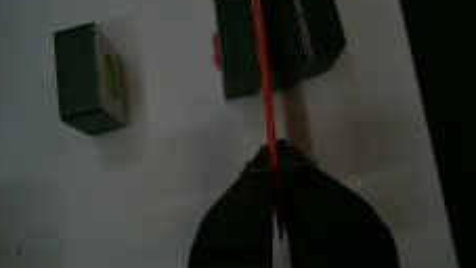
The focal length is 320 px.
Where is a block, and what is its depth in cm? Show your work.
Pixel: (89, 74)
Edges: (57, 82), (119, 77)
Span in the image = sqrt((119 - 57)^2 + (82 - 77)^2) = 62 px
True span ≈ 3.1 cm
Depth = focal length * true span / span in the image = 320 * 3.1 / 62 = 16.0 cm
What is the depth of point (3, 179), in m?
0.174
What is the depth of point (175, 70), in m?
0.189
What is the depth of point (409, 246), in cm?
17.9
